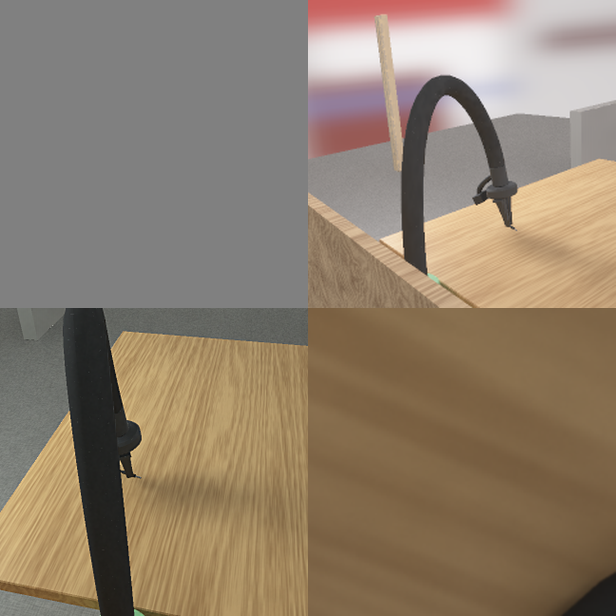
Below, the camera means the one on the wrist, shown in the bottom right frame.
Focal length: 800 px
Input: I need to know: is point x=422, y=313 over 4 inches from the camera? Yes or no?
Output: No
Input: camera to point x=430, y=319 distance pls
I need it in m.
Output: About 0.078 meters
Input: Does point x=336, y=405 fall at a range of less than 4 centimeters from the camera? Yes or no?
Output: No
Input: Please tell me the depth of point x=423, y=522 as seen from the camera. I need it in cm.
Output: About 8.9 centimeters
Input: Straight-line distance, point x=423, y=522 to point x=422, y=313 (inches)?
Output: About 0.9 inches
